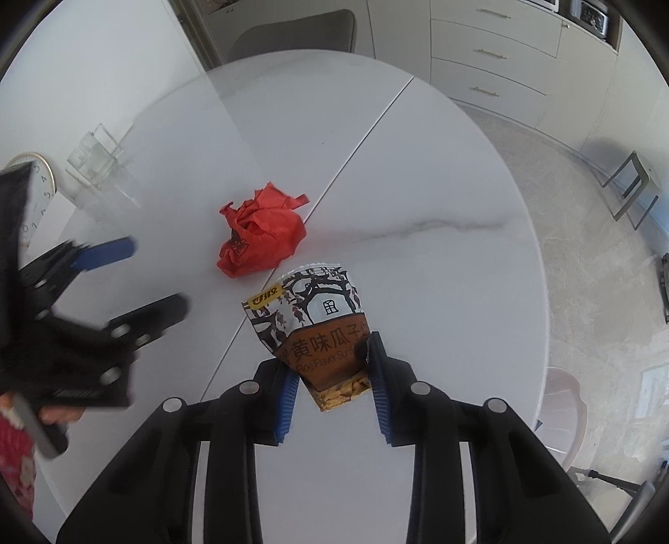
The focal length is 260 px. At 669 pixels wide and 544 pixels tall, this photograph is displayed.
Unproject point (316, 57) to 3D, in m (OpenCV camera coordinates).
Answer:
(-0.035, -0.449, 0.391)

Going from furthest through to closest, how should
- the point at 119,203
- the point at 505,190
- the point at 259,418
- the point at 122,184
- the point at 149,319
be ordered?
the point at 122,184 > the point at 119,203 > the point at 505,190 > the point at 149,319 > the point at 259,418

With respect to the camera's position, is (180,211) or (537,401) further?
(180,211)

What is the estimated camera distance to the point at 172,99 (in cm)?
49.5

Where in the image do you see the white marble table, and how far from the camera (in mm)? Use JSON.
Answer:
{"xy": [439, 293], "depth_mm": 174}

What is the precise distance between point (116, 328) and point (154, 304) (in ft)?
0.09

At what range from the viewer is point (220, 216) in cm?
24.2

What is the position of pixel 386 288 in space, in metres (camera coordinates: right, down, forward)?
(0.038, 0.009, 0.183)

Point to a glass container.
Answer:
[94,157]

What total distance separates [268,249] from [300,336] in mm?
110

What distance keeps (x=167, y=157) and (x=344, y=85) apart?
30.6 centimetres

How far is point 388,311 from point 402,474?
0.385 ft

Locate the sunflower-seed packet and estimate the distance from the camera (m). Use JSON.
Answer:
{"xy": [312, 322], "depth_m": 0.104}

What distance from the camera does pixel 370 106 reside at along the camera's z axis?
0.28m

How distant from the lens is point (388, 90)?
29.1 centimetres

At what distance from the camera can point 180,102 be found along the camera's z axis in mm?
454

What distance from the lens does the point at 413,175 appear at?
8.62 inches

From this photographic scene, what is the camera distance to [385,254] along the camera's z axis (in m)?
0.19

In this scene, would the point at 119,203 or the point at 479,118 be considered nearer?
the point at 119,203

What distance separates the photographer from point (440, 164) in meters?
0.22
